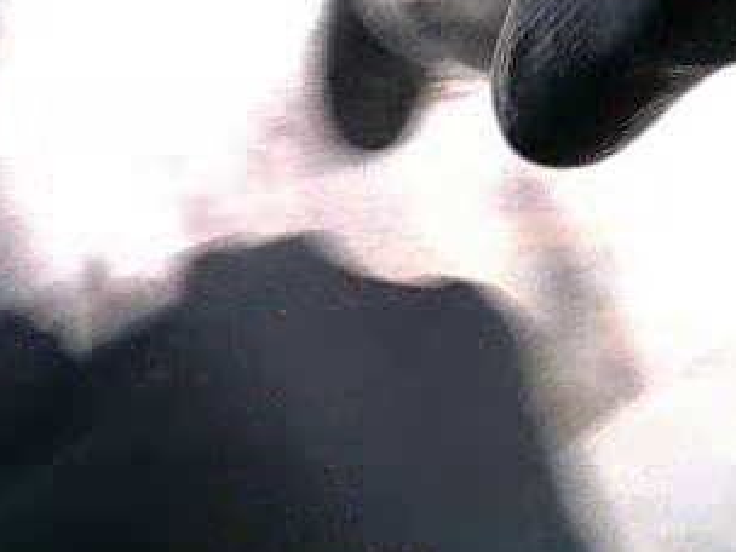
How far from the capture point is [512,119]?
10.3cm

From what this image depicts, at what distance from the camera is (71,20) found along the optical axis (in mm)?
559

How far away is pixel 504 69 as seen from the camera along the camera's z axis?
10.3cm

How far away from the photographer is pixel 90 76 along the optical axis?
1.842 feet

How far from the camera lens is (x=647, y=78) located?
8.2cm

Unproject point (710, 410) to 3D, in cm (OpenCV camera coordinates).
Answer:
(20.6, 8.1, 64.0)

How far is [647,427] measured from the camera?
0.633 metres

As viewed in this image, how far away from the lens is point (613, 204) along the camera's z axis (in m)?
0.620

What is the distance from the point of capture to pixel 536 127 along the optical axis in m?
0.098

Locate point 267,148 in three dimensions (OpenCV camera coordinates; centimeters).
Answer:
(-6.1, -7.7, 57.8)

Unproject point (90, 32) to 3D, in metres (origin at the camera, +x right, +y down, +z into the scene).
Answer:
(-0.168, -0.147, 0.561)

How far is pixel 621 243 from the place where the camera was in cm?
62.2
